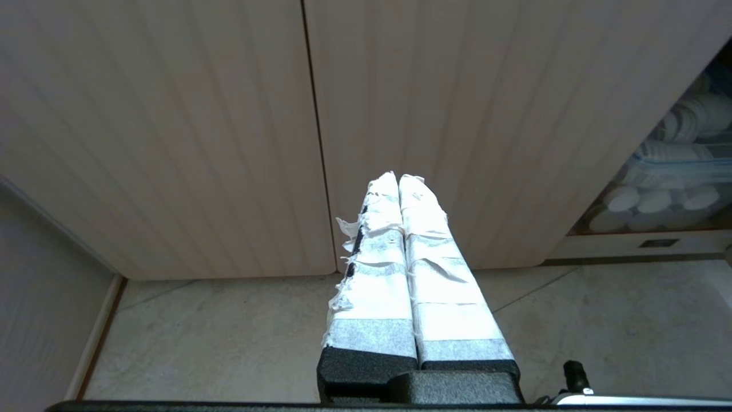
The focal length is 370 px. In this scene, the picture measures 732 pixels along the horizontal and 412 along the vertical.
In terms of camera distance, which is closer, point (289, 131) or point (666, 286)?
point (289, 131)

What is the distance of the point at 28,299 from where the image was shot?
23.26 inches

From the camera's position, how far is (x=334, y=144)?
0.478 m

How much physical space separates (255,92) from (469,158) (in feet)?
0.943

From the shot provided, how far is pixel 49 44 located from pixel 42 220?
0.390 m

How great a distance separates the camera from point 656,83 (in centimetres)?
41.8

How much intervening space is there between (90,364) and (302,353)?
40.0 centimetres

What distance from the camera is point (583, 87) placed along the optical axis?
0.419 m

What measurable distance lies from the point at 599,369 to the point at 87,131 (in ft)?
3.006

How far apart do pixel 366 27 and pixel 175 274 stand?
24.93 inches

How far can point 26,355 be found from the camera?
587 millimetres

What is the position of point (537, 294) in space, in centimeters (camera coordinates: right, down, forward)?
(36.9, 18.2, 80.0)

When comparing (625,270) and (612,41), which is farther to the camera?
(625,270)

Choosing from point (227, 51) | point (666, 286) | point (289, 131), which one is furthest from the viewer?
point (666, 286)

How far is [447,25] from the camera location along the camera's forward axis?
1.171 feet

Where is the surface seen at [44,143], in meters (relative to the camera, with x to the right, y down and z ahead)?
(-0.398, -0.082, 0.459)

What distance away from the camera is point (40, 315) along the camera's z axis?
24.05 inches

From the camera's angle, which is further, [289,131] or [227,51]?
[289,131]

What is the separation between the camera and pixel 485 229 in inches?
25.87

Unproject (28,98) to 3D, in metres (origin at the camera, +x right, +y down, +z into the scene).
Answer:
(-0.367, -0.122, 0.406)

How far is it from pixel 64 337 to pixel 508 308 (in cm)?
84.4

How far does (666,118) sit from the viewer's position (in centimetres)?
67.7

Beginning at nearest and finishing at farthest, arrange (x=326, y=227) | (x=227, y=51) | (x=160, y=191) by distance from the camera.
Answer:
(x=227, y=51) < (x=160, y=191) < (x=326, y=227)
